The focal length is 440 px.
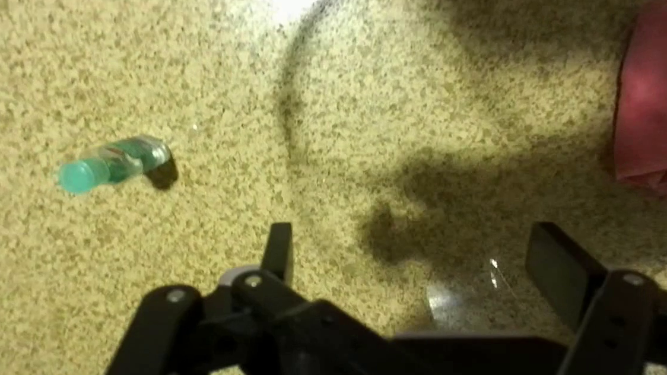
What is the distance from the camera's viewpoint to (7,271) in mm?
467

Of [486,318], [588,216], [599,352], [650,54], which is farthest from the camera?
[486,318]

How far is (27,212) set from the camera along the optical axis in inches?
17.64

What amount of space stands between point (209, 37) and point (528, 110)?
28.3 cm

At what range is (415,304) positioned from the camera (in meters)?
0.430

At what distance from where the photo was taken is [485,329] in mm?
432

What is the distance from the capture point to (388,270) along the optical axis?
0.423 metres

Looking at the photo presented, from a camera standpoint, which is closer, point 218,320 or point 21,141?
point 218,320

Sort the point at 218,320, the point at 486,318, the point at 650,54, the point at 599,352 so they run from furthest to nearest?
1. the point at 486,318
2. the point at 650,54
3. the point at 218,320
4. the point at 599,352

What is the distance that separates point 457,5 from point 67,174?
1.081ft

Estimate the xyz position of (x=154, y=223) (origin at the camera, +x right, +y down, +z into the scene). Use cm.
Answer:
(-17.8, 3.6, 43.2)

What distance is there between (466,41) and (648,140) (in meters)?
0.166

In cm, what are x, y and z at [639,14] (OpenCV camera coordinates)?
(23.6, -13.3, 33.9)

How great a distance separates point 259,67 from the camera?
0.386 m

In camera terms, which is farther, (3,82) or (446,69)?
(3,82)

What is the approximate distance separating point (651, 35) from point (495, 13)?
0.113m

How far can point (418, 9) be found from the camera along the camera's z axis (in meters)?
0.363

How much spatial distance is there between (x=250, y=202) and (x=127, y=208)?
0.127m

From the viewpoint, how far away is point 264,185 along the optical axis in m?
0.410

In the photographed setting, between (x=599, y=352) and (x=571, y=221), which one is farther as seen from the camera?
(x=571, y=221)

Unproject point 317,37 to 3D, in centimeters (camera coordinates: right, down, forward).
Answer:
(-1.4, -12.8, 37.5)

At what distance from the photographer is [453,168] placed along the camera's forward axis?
394mm

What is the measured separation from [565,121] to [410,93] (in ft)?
0.443
